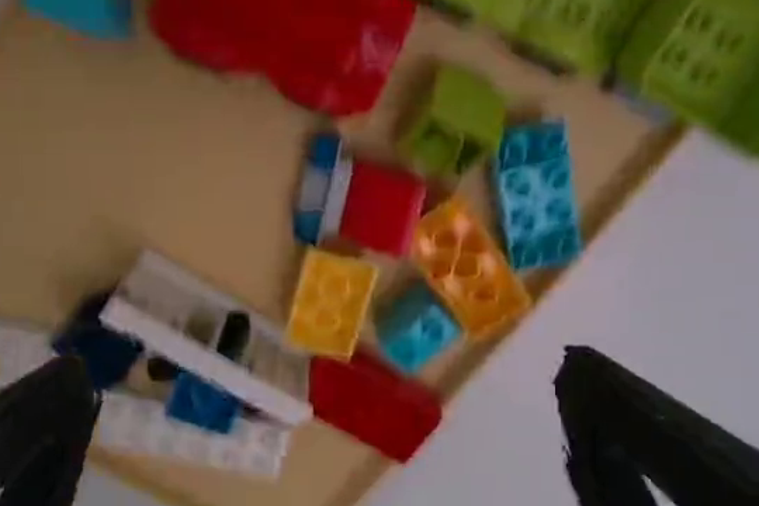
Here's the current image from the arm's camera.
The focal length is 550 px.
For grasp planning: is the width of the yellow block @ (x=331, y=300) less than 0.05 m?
yes
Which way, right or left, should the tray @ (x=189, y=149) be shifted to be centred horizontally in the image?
right
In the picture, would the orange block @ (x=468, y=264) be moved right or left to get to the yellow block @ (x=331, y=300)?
left
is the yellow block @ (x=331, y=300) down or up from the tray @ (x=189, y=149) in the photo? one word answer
down
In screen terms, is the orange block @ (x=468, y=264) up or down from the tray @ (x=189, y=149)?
down
